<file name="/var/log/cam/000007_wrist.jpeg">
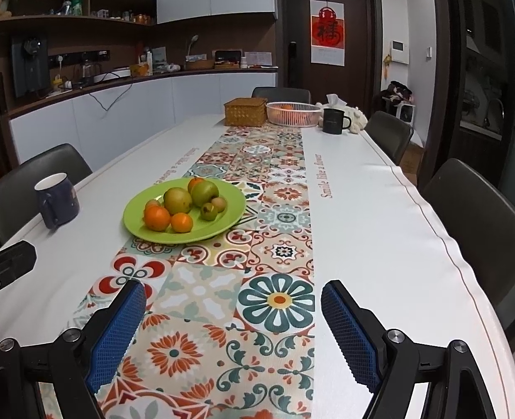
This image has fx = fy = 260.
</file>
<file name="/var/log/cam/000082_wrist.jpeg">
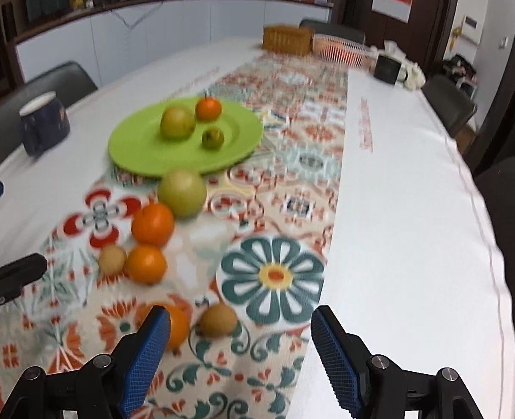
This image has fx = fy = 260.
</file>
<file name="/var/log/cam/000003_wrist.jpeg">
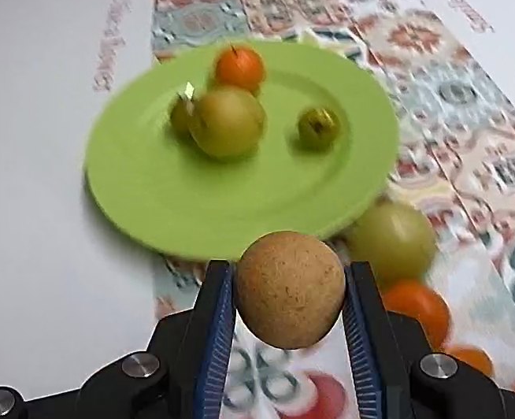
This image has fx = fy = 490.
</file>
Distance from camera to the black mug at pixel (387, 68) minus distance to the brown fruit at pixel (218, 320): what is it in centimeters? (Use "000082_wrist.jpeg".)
54.4
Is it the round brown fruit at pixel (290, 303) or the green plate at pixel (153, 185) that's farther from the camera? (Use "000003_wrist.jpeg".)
green plate
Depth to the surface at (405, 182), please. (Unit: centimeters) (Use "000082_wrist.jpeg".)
34.6
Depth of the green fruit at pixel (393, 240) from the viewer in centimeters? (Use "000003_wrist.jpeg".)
23.9
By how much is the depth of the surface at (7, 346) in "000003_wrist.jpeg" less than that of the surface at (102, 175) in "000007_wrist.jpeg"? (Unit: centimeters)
35.5
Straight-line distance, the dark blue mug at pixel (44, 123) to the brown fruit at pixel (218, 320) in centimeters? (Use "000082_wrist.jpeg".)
42.3
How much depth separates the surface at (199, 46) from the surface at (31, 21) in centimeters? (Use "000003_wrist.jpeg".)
8.6
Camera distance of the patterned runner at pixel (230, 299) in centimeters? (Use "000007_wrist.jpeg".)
29.2
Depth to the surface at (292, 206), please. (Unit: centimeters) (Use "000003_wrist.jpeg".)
29.6
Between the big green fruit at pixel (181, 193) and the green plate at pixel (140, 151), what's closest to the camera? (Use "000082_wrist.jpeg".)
big green fruit
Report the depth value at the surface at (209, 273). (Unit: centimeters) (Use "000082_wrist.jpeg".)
21.8
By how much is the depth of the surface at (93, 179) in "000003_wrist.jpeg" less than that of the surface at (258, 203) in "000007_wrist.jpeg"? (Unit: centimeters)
17.5
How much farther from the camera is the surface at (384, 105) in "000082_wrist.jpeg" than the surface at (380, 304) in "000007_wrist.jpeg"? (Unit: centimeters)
28.8
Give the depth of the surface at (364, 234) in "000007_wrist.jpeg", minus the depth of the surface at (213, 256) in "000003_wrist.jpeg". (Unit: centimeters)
14.2
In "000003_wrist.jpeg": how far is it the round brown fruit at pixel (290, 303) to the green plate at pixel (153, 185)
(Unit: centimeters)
22.8
